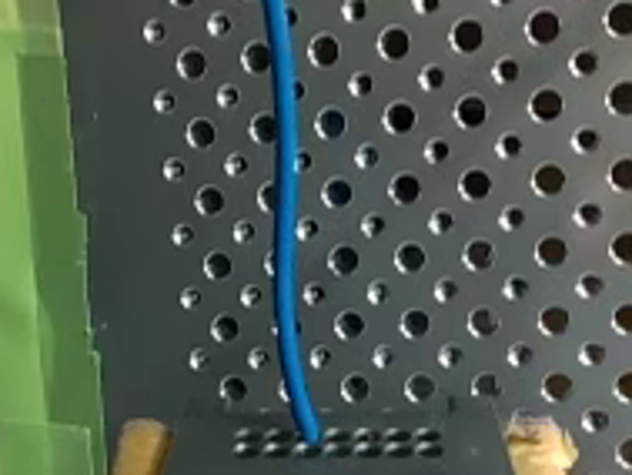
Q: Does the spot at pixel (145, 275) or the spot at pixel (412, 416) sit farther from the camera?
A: In this photo, of the spot at pixel (145, 275) and the spot at pixel (412, 416), the more distant one is the spot at pixel (145, 275).
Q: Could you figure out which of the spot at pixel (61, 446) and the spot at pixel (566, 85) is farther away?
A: Ranking the spot at pixel (61, 446) and the spot at pixel (566, 85) by depth, the farther comes out as the spot at pixel (61, 446).
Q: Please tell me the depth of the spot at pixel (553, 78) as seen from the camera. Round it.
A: The spot at pixel (553, 78) is at a depth of 11 inches.
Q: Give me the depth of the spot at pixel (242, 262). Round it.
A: The distance from the camera to the spot at pixel (242, 262) is 12 inches.
